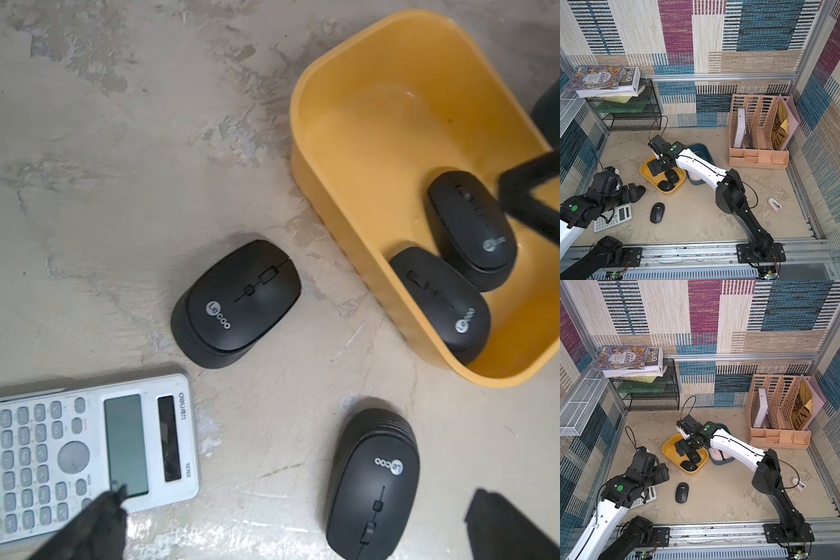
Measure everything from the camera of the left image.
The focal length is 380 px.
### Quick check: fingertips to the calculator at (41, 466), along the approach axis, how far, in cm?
9.7 cm

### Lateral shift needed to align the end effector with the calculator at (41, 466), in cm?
left by 16.0 cm

